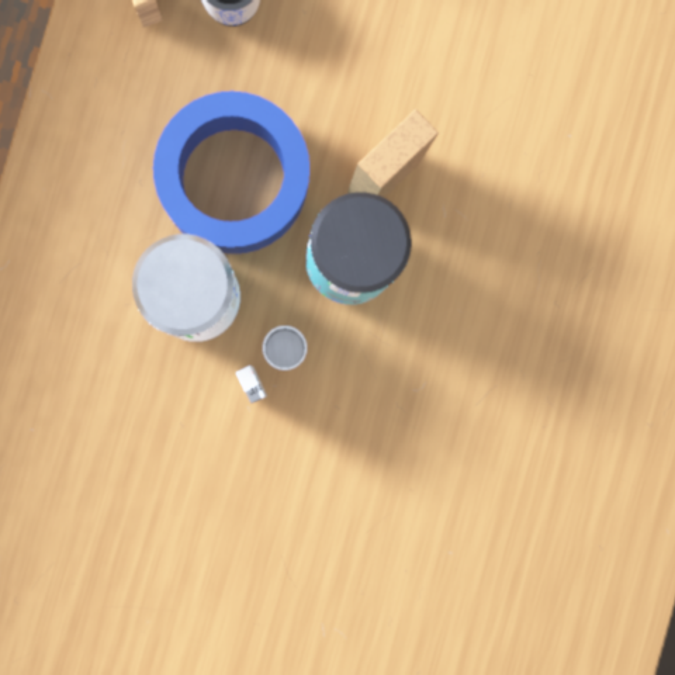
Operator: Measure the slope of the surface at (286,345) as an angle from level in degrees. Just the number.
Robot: 0
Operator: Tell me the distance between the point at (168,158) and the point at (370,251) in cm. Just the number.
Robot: 17.3
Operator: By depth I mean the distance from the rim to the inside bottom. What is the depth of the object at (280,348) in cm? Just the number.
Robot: 3.8
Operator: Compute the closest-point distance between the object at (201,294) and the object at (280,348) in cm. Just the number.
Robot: 2.8
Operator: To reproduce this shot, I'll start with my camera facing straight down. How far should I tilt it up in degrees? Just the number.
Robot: 3
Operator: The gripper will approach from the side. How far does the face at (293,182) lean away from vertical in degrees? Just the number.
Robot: 90
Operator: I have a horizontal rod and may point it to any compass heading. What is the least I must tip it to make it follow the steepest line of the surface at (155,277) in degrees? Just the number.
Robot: 0
